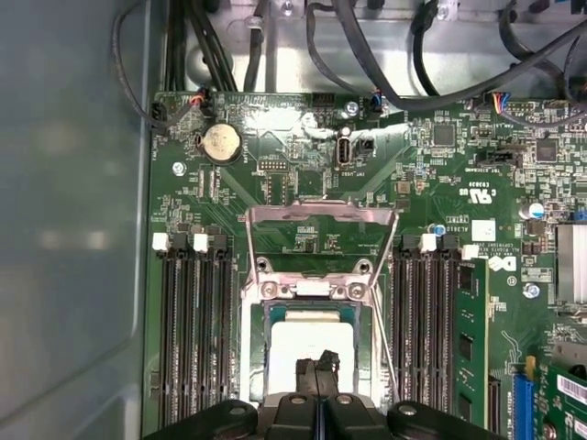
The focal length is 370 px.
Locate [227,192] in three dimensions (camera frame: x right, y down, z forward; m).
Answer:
(-0.036, -0.018, 0.201)

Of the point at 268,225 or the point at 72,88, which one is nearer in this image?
the point at 72,88

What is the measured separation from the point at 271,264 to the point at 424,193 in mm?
93

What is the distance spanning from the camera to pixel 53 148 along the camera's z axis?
125mm

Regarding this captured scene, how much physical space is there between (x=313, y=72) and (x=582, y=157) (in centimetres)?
16.1

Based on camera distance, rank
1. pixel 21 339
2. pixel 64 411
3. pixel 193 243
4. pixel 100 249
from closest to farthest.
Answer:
1. pixel 21 339
2. pixel 64 411
3. pixel 100 249
4. pixel 193 243

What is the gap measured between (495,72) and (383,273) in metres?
0.14

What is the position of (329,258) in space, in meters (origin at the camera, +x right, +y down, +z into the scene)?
(0.020, 0.018, 0.200)

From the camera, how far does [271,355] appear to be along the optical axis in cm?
19.0

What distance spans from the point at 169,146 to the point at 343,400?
0.16 m

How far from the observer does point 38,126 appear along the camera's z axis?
117 millimetres

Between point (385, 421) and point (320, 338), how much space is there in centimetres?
9.0

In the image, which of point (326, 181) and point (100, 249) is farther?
point (326, 181)

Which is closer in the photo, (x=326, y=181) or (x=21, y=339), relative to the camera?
(x=21, y=339)

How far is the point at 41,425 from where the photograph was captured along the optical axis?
12.0 centimetres

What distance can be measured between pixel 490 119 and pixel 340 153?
90 millimetres

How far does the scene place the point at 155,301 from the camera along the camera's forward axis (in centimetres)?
19.6

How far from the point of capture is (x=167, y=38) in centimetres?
22.0

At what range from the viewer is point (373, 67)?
158mm

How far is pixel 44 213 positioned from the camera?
12.0 cm

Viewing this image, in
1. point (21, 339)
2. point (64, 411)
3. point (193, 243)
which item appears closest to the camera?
point (21, 339)

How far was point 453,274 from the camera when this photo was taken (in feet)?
0.63

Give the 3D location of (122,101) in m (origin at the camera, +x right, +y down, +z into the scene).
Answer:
(-0.082, -0.060, 0.174)
